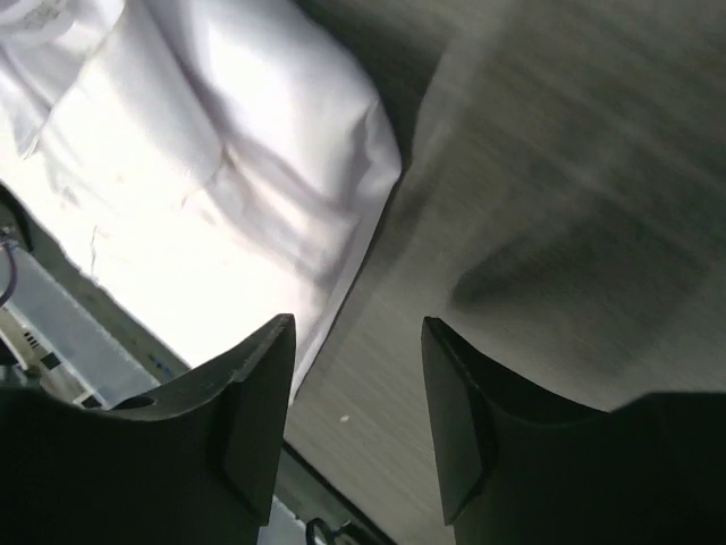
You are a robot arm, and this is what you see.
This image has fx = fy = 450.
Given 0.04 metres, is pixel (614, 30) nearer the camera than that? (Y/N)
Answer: N.
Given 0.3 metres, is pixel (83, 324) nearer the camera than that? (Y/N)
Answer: N.
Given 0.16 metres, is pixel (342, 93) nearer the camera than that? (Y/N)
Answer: Y.
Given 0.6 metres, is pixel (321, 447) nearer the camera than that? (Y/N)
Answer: Y.
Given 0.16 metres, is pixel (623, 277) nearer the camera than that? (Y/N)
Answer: Y.
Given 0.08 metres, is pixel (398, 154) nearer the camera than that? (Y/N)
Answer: N.
